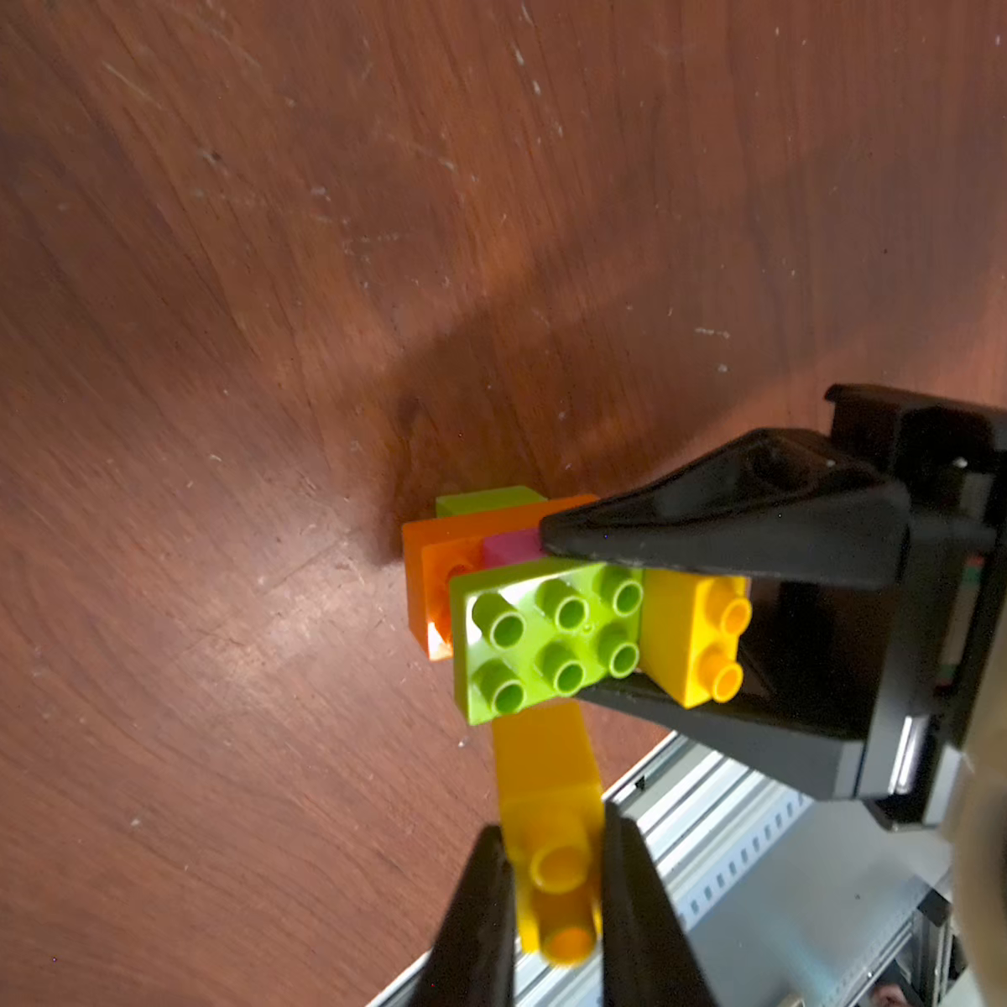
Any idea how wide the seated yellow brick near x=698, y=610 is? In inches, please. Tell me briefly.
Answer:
Roughly 1.0 in.
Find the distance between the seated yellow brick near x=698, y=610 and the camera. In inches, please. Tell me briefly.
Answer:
About 5.4 in.
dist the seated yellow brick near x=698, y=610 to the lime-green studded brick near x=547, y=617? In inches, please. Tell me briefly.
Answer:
Best guess: 1.5 in.
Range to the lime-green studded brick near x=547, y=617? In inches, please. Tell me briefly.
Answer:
That's 5.4 in.
